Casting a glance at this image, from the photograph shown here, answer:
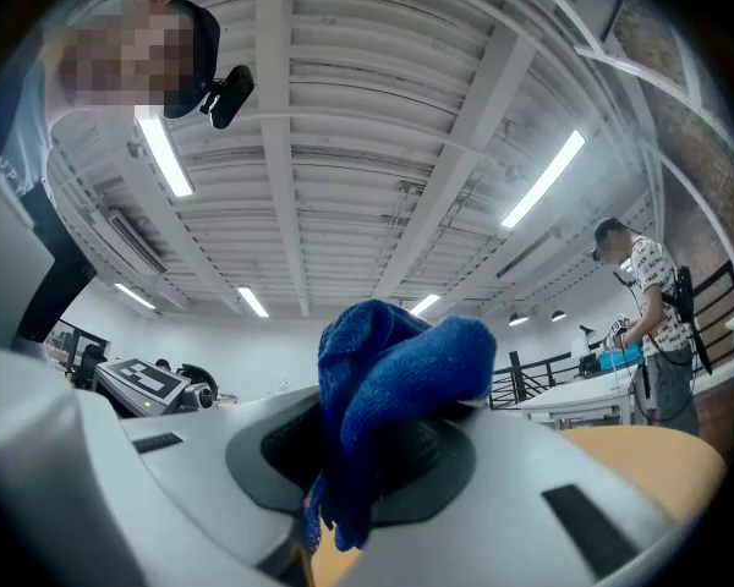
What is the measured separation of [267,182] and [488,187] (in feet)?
8.180

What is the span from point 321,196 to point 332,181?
219 millimetres

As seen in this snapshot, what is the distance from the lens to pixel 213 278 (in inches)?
107.07

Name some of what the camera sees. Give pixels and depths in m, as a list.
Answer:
- cloth [383, 400]: 0.068 m

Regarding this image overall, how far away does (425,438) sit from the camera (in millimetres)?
66

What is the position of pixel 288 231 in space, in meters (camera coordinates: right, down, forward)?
(-0.905, -0.714, 1.965)

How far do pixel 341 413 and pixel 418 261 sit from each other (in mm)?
3155

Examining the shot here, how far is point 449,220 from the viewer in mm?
2267

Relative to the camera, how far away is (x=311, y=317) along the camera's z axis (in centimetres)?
398.5

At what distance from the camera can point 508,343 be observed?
4.064 m

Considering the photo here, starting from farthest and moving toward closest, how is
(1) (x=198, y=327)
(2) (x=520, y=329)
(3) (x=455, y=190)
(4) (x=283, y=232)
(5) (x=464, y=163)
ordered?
(2) (x=520, y=329)
(1) (x=198, y=327)
(4) (x=283, y=232)
(3) (x=455, y=190)
(5) (x=464, y=163)

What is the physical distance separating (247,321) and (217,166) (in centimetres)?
316.0

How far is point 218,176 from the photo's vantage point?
55.85 inches

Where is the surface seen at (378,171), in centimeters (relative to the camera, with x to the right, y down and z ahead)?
(12.6, -121.0, 164.6)

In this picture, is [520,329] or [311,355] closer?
[311,355]

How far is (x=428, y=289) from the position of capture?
3892mm

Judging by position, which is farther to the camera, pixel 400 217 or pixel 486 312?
pixel 486 312

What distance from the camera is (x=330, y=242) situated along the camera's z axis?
8.203 feet
